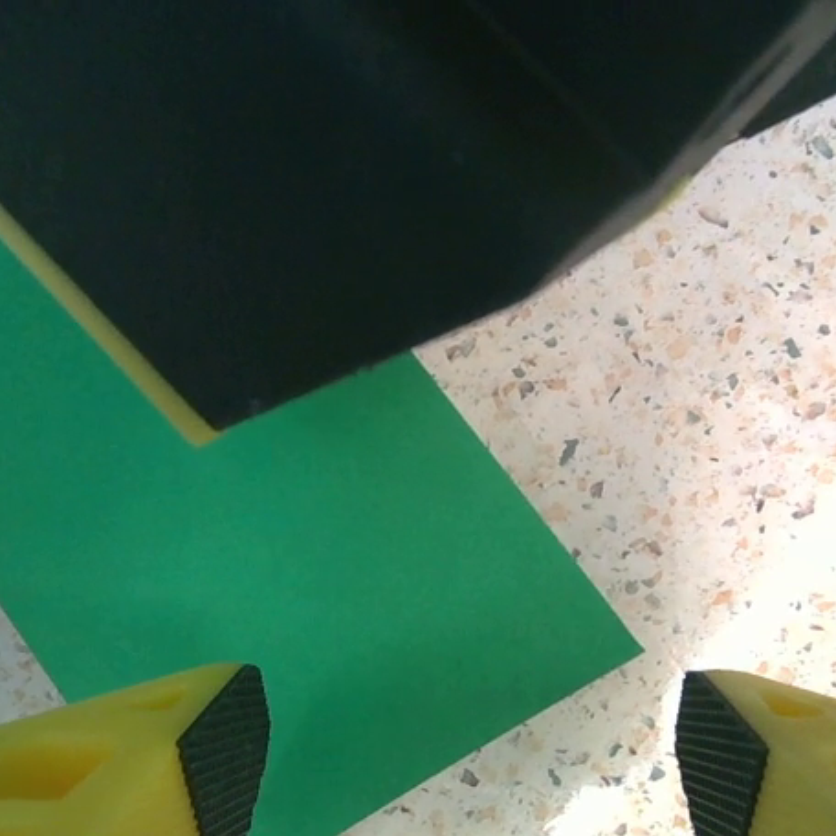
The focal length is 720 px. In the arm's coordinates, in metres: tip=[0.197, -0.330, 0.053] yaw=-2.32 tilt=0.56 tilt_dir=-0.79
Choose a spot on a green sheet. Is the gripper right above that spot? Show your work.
Green sheet: pixel (345, 549)
Going straight down, the gripper lands at: (466, 636)
Gap right in the picture ≈ -0.023 m
Gap up in the picture ≈ 0.016 m
Picture right, in the arm's axes = (cos(yaw), sin(yaw)) = (cos(-2.32), sin(-2.32)) = (-0.681, -0.732)
Picture up, in the arm's axes = (-sin(yaw), cos(yaw)) = (0.732, -0.681)
Move = gap right × picture right + gap up × picture up = -0.023 × (-0.681, -0.732) + 0.016 × (0.732, -0.681) = (0.027, 0.006) m
New position = tip + move = (0.197, -0.330) + (0.027, 0.006) = (0.224, -0.324) m
Distance to move = √(0.027² + 0.006²) = 0.028 m
Lined up (within 0.02 m)? 0.028 ≥ 0.02, so no
